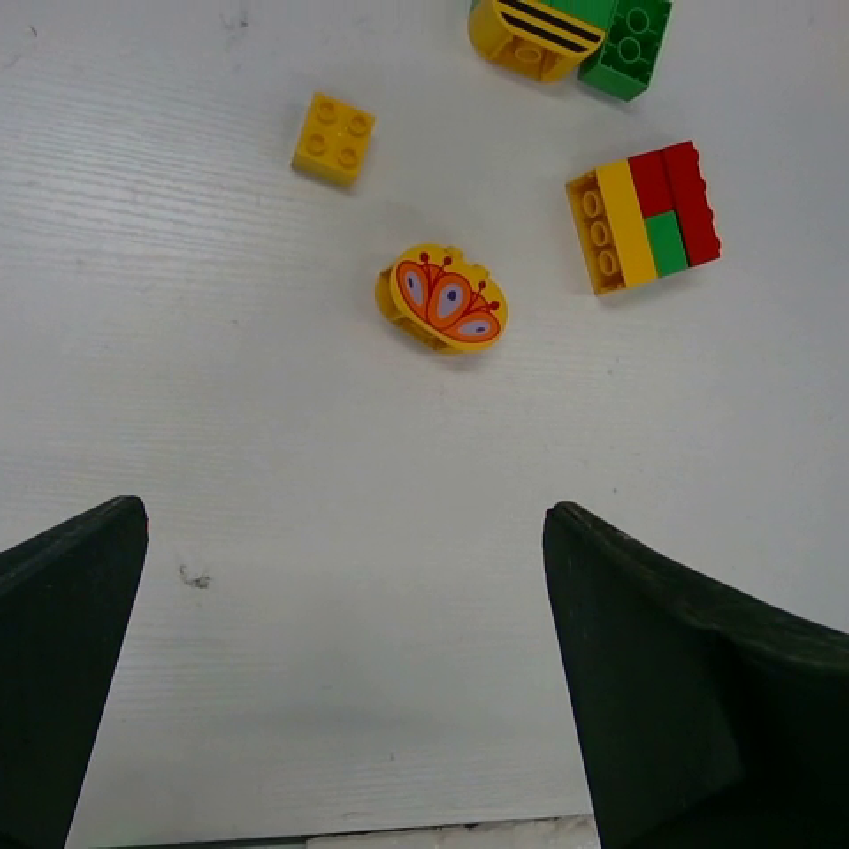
Relative to my fingers, the green brick at (664,234) is on my right.
Looking through the camera, the green brick at (664,234) is about 35.4 cm away.
Relative to the end effector, the long yellow plastic brick at (616,186) falls on the right.
From the end effector fingertips to the small yellow brick at (333,142) it is 23.4 cm.
The forward offset of the long yellow plastic brick at (616,186) from the gripper's fingertips along the gripper's axis is 23.6 cm.
